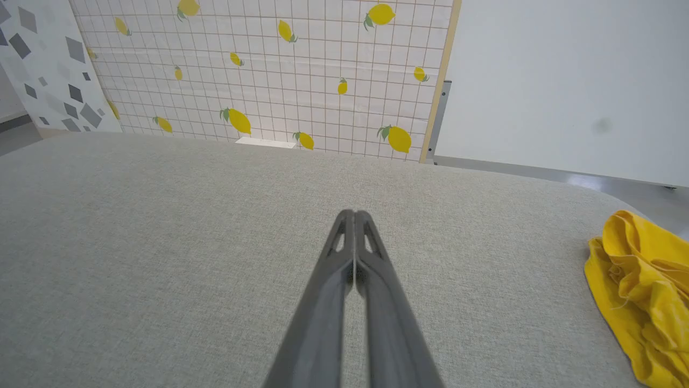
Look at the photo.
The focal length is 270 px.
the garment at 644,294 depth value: 199 mm
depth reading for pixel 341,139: 950 mm
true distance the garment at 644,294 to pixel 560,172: 1072 mm
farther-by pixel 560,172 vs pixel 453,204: 721 mm
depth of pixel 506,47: 860 mm
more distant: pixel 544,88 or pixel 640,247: Pixel 544,88
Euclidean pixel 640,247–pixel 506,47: 861 mm
